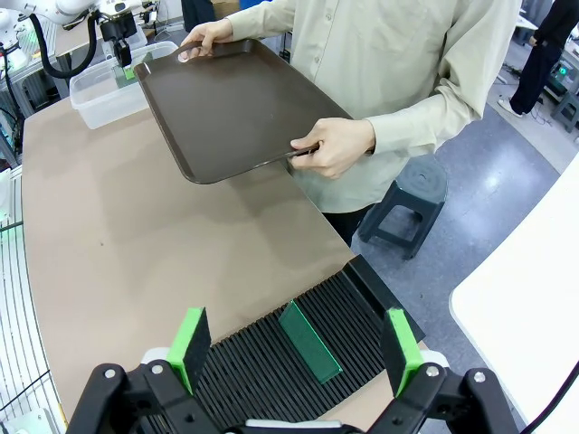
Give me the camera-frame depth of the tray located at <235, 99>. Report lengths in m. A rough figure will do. 0.56
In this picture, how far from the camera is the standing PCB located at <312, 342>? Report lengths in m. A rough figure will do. 0.43
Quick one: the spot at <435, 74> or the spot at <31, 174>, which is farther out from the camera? spot at <31, 174>
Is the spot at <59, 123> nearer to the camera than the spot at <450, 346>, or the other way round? spot at <59, 123>
